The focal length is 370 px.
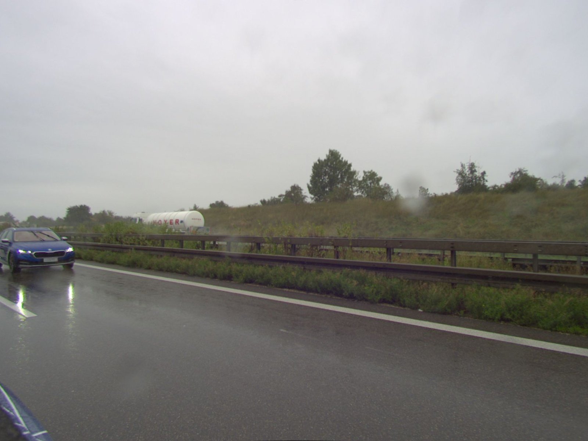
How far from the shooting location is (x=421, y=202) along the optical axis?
3888 centimetres

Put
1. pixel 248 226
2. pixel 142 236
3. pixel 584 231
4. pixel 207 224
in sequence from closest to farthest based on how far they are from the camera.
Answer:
pixel 142 236 < pixel 584 231 < pixel 207 224 < pixel 248 226

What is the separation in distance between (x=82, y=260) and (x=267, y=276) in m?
12.7

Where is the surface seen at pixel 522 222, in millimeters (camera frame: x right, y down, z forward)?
(17804, 169, 28269)

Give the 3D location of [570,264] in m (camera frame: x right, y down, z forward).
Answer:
(5.51, 0.85, 7.20)

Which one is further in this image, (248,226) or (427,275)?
(248,226)

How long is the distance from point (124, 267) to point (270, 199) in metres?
43.8

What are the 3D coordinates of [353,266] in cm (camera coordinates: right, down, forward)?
(126, 94, 776)

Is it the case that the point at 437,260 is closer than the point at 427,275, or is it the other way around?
the point at 427,275

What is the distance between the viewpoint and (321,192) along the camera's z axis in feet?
208

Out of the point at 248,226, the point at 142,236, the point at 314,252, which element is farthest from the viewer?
the point at 248,226

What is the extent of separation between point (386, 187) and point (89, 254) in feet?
115

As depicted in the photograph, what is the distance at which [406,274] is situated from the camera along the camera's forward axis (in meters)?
6.87

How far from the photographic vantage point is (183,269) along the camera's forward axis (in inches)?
460

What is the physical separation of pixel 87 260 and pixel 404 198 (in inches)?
1344

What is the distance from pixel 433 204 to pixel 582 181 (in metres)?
12.7

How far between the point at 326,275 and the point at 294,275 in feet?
2.80

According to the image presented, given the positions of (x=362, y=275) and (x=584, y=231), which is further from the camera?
(x=584, y=231)

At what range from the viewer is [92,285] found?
31.5ft

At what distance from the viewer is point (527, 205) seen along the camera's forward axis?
30.7m

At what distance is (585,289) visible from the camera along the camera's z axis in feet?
16.8

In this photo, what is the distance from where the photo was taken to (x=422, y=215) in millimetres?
35511

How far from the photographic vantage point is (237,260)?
10231mm
